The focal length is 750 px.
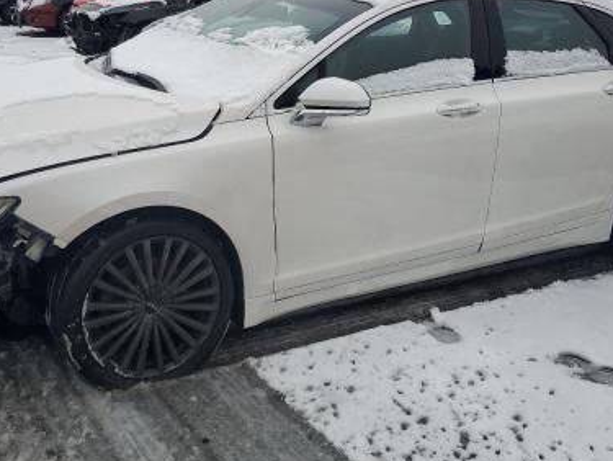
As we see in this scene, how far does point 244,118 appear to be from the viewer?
2920mm

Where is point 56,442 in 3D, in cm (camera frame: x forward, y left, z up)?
(265, 87, -73)

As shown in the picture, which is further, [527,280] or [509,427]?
[527,280]

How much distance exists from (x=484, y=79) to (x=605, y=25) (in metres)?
1.00

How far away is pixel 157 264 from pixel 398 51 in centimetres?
145

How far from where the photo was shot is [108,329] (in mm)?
2851

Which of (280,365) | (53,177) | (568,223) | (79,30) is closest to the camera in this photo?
(53,177)

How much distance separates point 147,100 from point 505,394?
72.5 inches

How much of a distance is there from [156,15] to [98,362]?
8.68 meters

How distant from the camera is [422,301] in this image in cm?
380

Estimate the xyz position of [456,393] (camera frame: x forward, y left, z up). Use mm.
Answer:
(3015, -586, -631)

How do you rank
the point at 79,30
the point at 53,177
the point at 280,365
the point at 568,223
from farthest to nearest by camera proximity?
the point at 79,30 > the point at 568,223 > the point at 280,365 > the point at 53,177

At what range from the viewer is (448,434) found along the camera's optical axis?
2795 mm

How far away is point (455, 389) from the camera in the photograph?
3.04 metres

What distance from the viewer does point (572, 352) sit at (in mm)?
3373

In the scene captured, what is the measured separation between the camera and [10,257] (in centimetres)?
263

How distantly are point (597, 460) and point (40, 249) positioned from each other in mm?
2086

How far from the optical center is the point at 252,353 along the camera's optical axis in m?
3.28

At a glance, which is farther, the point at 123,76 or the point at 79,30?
the point at 79,30

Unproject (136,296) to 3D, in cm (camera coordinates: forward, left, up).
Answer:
(285, 64, -25)

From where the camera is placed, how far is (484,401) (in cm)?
298

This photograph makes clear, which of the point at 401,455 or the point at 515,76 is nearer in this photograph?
the point at 401,455

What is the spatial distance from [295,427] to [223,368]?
48 centimetres
